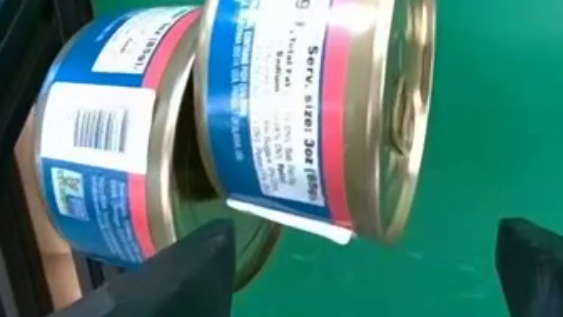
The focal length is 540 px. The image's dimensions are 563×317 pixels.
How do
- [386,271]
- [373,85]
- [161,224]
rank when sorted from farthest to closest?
[386,271] → [161,224] → [373,85]

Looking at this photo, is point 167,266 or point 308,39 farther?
point 308,39

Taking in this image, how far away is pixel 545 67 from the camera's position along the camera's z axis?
0.17 metres

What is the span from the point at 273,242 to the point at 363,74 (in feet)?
0.28

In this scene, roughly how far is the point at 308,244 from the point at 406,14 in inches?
4.65

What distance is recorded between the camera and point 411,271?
20.3 centimetres

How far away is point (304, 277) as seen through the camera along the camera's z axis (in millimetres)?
218

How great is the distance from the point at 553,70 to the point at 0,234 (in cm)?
22.6

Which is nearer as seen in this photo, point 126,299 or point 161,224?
point 126,299

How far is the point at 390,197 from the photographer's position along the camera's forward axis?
0.428 feet

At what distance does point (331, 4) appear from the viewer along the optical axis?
10.8cm

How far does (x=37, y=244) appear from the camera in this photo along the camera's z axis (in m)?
0.26

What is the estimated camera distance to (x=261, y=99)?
116mm

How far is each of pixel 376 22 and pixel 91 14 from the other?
14.6cm

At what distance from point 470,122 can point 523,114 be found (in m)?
0.02

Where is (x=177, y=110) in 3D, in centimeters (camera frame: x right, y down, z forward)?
(-2.3, -1.1, 12.5)

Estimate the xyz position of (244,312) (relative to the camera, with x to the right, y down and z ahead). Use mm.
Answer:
(-15, 65, 232)

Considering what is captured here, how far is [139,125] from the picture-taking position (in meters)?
0.13

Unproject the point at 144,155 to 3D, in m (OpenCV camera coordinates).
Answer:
(-0.031, -0.001, 0.125)

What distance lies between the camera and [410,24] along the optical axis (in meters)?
0.12

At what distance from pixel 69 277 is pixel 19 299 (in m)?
0.02

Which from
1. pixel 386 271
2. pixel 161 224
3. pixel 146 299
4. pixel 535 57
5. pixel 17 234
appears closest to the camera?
pixel 146 299
